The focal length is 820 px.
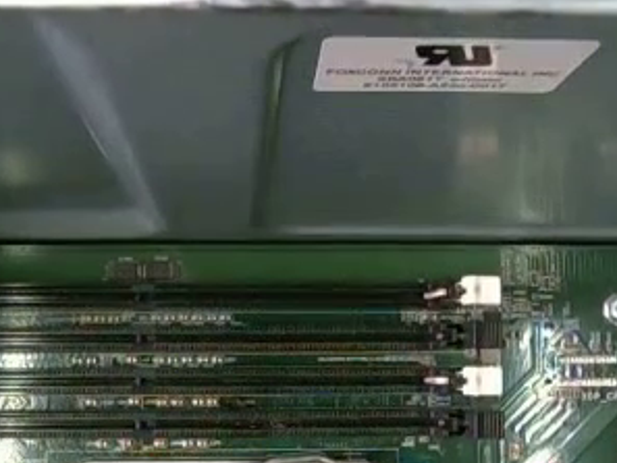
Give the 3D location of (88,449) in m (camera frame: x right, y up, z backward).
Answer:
(-0.053, -0.052, -0.191)

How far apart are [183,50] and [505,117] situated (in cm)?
4.8

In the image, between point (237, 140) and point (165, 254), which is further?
point (165, 254)

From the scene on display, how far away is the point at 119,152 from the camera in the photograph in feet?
0.438

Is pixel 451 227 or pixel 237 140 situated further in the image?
pixel 451 227

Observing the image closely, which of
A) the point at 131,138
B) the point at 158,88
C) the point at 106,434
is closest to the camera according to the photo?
the point at 158,88

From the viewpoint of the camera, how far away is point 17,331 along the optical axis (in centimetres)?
19.4

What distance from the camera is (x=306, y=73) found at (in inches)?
3.93

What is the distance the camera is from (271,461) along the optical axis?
0.625 ft

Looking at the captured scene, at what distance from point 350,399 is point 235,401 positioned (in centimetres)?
2.8

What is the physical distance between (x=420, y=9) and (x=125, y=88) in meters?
0.055

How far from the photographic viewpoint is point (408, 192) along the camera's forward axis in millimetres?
162

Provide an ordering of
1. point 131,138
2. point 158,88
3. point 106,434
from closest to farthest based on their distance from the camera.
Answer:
point 158,88 < point 131,138 < point 106,434

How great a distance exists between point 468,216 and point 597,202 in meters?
0.028

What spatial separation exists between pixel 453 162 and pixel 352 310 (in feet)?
0.224

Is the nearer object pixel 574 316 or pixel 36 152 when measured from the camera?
pixel 36 152

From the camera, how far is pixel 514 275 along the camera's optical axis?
0.682 ft

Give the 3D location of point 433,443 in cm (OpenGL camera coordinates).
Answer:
(3.1, -5.2, -19.9)

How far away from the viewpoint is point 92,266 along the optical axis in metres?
0.199

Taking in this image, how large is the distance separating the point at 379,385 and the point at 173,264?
0.190ft

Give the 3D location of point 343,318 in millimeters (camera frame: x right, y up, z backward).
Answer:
(8, -21, -200)

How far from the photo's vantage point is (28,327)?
0.638 ft

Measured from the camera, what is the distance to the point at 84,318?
0.196m
